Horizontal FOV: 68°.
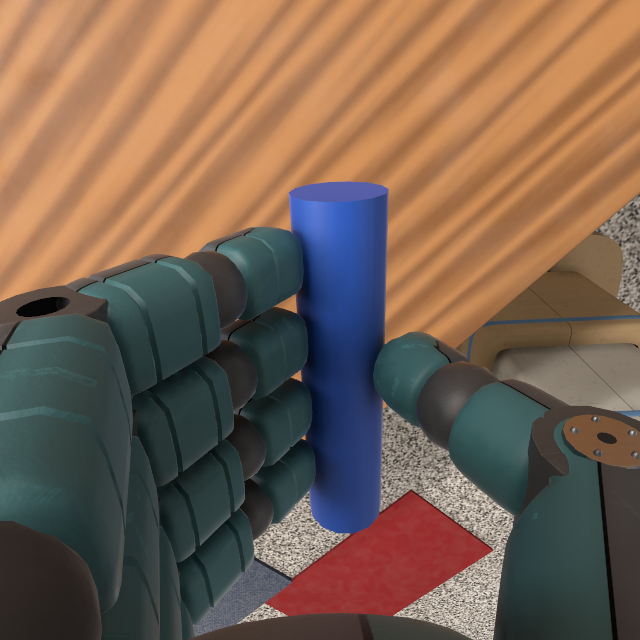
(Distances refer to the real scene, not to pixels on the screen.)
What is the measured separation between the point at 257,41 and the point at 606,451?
0.275m

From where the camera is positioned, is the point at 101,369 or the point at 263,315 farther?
the point at 263,315

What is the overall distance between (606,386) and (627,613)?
0.760 m

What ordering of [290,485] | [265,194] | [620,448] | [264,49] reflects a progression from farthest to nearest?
[265,194], [264,49], [290,485], [620,448]

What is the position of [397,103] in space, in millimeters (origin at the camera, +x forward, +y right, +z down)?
(290, 48, -134)

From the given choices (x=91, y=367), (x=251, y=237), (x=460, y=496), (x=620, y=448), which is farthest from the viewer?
(x=460, y=496)

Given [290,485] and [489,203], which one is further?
[489,203]

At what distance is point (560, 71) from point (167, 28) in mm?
234

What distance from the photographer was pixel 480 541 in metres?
1.727

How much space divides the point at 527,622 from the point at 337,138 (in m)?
0.276

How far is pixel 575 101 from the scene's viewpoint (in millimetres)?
291

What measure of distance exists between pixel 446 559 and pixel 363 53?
1882mm

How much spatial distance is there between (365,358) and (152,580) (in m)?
0.097

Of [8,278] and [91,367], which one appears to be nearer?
[91,367]

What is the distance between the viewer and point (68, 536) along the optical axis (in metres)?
0.054

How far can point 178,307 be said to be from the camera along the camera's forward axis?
109 mm

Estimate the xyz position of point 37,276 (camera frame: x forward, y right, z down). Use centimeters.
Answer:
(33.6, -20.2, -3.1)

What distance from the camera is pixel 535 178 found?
31.1 cm

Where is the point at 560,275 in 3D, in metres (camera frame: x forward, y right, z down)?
(1.045, 0.535, -0.099)

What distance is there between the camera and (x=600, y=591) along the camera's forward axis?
77mm

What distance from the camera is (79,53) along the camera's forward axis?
0.276 meters

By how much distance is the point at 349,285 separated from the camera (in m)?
0.148

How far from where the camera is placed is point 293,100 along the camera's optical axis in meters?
0.288
